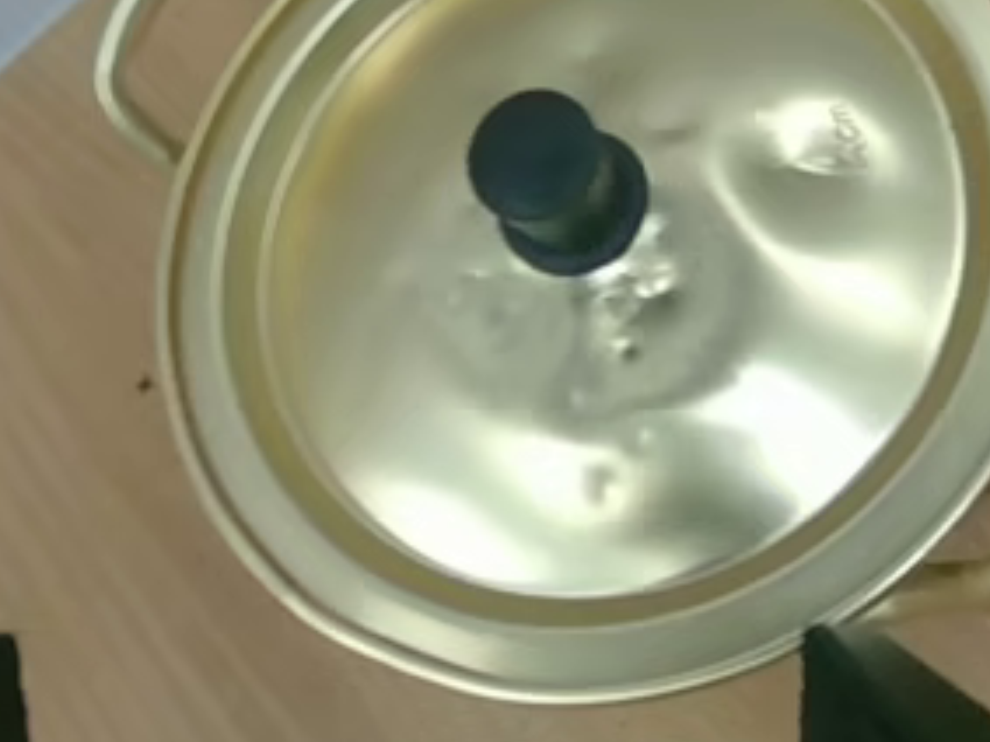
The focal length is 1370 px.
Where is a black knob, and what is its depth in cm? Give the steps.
Position in the image: (557, 176)
Endpoints: (487, 114), (625, 253)
Size in pixels = √((625 − 487)² + (253 − 114)²) = 196 px
Physical size ≈ 3.4 cm
Distance = focal length × physical size ÷ size in pixels = 1370 × 3.4 ÷ 196 = 23.8 cm
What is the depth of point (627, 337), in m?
0.236
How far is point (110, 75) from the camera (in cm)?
27.1
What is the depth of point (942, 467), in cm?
21.2
